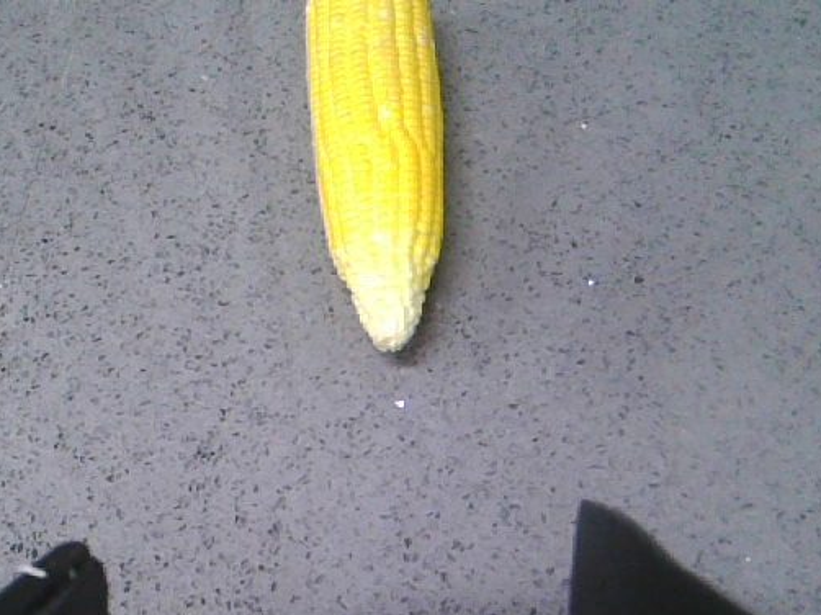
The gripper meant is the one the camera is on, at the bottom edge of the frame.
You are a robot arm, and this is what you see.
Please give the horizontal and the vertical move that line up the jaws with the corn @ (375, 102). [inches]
right by 0.5 and up by 2.4
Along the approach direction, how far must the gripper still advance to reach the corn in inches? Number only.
8.0
